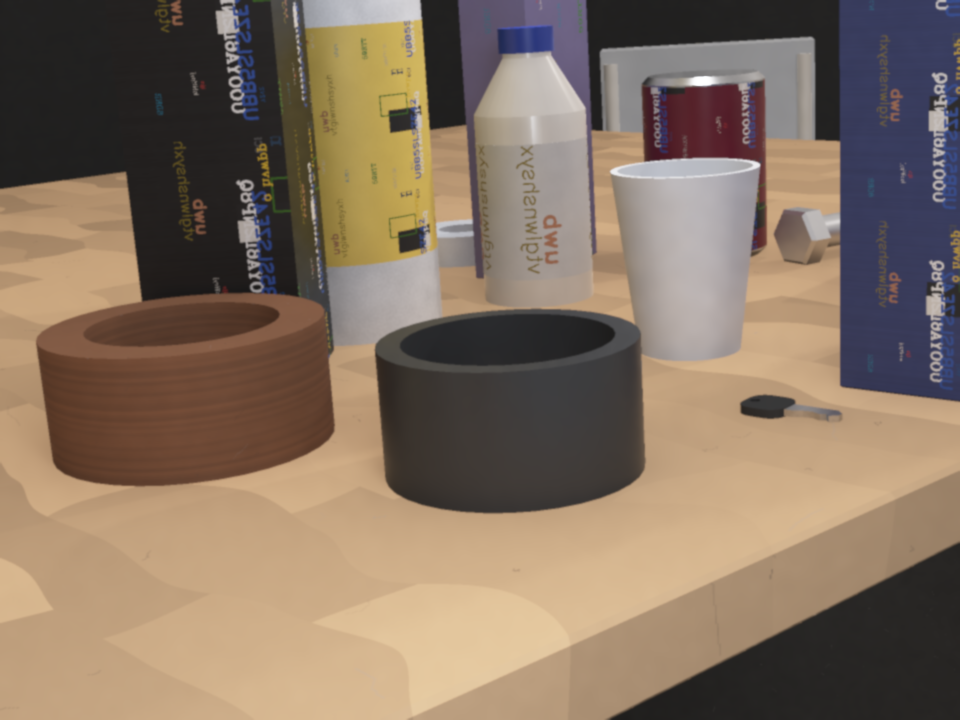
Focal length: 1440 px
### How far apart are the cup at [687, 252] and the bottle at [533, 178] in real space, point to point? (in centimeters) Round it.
15 cm.

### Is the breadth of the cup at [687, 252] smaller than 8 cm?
Yes.

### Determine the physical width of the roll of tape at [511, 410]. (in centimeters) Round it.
9 cm.

